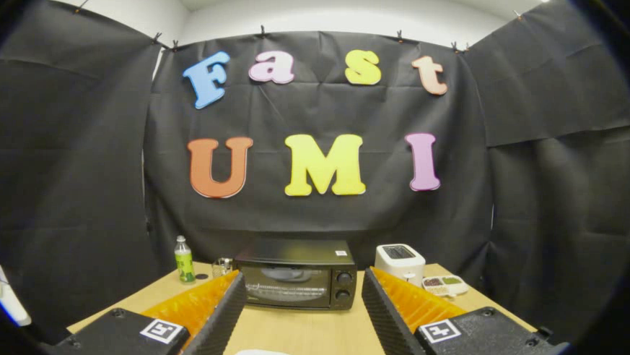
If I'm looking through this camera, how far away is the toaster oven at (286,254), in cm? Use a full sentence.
Judging by eye, the toaster oven at (286,254) is 63.1cm from the camera.

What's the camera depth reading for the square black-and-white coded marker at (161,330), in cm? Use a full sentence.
The square black-and-white coded marker at (161,330) is at a depth of 5.4cm.

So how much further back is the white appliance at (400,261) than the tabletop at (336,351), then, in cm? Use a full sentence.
The white appliance at (400,261) is farther from the camera than the tabletop at (336,351) by 22.0cm.

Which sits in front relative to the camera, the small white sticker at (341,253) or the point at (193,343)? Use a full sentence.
Comparing the small white sticker at (341,253) with the point at (193,343), the nearer to the camera is the point at (193,343).

